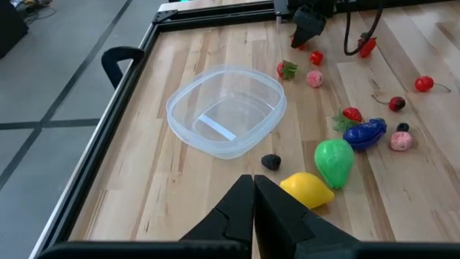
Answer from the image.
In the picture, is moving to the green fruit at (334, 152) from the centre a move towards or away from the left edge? Away from.
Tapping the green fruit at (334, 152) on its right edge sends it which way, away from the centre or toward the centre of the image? Toward the centre.
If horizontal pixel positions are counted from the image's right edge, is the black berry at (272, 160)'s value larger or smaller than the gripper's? Smaller.
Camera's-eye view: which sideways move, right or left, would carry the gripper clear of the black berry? Left.
